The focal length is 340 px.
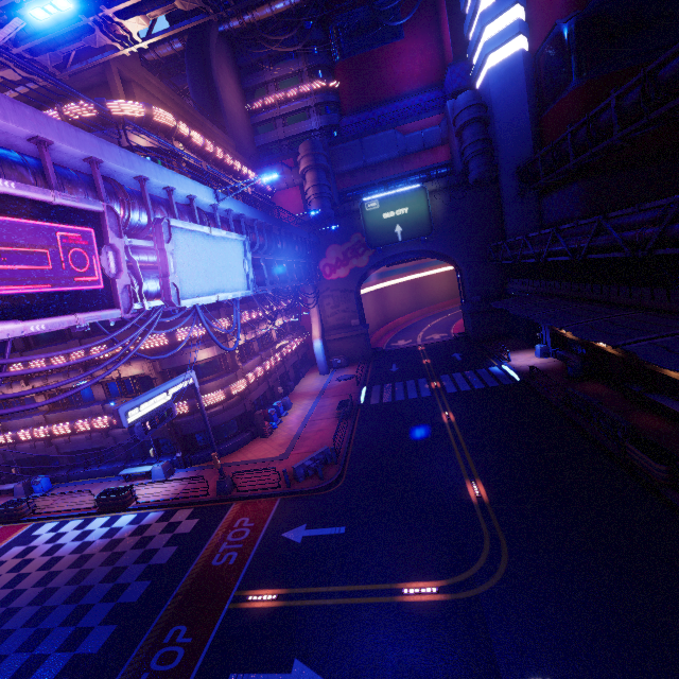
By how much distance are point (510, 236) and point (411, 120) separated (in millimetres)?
17227

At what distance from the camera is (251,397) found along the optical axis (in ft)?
88.9

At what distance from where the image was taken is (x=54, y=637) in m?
12.5

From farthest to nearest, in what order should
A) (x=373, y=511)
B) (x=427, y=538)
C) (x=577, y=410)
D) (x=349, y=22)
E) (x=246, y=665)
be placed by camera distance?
(x=349, y=22)
(x=577, y=410)
(x=373, y=511)
(x=427, y=538)
(x=246, y=665)

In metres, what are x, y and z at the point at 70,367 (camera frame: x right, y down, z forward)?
(-18.75, 1.96, 23.67)

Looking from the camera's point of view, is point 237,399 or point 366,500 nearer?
point 366,500

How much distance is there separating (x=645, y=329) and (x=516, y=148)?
28.0 metres

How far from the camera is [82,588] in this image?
14.6 m

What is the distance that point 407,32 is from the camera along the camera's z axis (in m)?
44.1

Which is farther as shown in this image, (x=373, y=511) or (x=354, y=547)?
(x=373, y=511)

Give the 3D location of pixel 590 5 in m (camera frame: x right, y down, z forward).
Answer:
(18.65, -24.80, 25.23)

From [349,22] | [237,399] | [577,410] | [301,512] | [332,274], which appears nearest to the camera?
[301,512]

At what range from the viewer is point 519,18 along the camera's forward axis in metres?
31.0

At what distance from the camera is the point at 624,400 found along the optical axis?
1980cm

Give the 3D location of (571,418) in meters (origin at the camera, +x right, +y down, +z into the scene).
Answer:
(13.10, 4.47, 19.19)

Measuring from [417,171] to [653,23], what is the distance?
2049 cm

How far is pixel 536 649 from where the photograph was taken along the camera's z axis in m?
8.91

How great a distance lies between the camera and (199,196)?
15.0 m

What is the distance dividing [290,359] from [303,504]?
22073mm

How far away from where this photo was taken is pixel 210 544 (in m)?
15.6

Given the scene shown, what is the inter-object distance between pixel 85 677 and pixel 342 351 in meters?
34.1

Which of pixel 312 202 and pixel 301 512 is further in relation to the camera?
pixel 312 202

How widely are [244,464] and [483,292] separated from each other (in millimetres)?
31415
